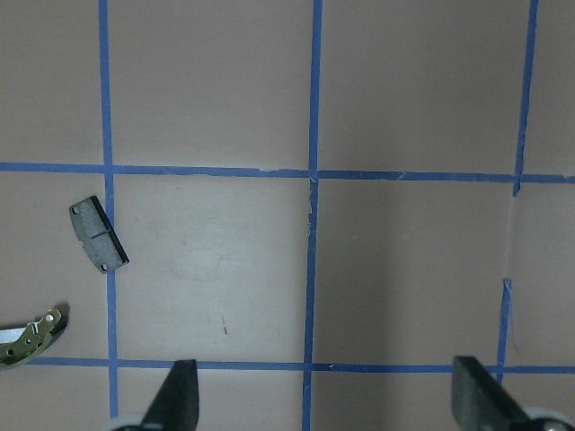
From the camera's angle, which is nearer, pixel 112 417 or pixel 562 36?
pixel 562 36

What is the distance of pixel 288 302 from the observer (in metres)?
0.507

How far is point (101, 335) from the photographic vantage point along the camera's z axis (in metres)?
0.510

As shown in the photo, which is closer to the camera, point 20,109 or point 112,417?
point 20,109

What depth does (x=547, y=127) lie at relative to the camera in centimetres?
48.4

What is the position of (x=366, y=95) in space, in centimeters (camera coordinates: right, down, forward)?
(8.7, -14.0, 47.8)

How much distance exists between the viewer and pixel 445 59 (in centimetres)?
47.4

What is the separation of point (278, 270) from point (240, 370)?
5.31 inches

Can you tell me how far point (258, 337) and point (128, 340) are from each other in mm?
160

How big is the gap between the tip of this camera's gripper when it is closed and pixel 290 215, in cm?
33.9

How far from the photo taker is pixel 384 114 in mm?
481

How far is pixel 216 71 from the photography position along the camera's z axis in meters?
0.474

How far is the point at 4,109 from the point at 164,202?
21.1 cm

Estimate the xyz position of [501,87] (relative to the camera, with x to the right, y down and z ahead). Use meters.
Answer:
(0.244, -0.149, 0.478)

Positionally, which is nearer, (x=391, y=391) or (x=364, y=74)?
(x=364, y=74)

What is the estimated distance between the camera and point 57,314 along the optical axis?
48.8cm

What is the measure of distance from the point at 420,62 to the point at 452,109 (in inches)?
2.60

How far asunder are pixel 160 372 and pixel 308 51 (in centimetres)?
42.4

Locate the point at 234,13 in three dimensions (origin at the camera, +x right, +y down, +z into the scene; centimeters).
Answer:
(-6.2, -22.8, 46.6)

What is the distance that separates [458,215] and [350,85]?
0.651 ft

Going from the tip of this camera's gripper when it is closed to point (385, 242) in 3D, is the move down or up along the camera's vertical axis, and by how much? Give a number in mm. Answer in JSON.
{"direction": "up", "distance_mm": 27}

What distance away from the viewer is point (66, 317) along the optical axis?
50.6 centimetres

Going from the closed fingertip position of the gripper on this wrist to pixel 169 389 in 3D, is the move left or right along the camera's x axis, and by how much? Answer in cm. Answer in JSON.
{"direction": "left", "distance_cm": 4.8}

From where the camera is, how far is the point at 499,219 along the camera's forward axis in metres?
0.497

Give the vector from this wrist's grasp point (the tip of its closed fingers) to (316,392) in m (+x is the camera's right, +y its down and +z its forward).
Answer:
(0.021, 0.162, 0.361)
